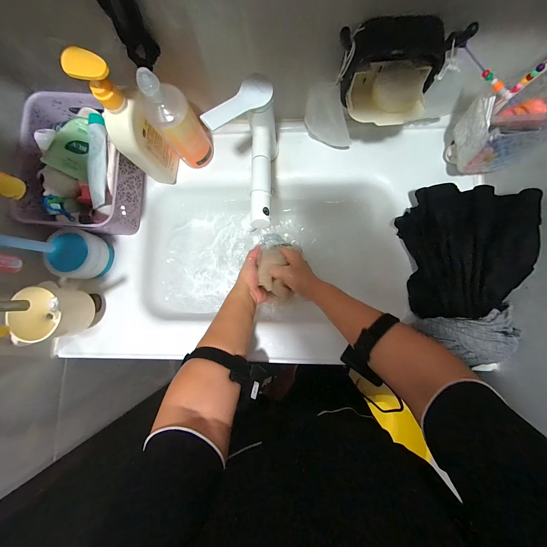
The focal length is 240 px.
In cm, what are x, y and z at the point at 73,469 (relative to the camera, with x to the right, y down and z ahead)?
(-41.2, 40.4, 49.8)

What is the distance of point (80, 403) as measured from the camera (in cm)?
53.4

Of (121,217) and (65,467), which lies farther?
(65,467)

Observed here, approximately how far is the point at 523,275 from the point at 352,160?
34.4 centimetres

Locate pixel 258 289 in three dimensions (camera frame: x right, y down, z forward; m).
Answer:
(-0.030, 0.030, 0.462)

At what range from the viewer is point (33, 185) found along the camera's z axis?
1.402 ft

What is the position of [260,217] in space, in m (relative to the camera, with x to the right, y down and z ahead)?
(-0.018, -0.079, 0.342)

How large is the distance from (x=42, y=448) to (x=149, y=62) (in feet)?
2.285

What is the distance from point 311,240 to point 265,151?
24.0cm

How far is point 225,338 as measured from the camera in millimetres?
350

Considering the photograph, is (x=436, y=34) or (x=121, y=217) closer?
(x=436, y=34)

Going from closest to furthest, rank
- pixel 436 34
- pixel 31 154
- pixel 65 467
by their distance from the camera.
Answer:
pixel 436 34, pixel 31 154, pixel 65 467

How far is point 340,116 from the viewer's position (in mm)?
411

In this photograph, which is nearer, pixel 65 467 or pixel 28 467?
pixel 28 467

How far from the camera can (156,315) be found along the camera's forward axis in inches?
19.85

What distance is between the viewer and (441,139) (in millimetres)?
479

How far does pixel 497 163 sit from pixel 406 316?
0.292m

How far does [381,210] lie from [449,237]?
0.487ft

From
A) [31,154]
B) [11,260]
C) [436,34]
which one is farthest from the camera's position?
[31,154]

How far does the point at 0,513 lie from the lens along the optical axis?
39.4 centimetres

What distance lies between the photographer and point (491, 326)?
37.1 centimetres

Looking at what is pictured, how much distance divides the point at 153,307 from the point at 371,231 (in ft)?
1.588

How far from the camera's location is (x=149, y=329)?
0.494 meters
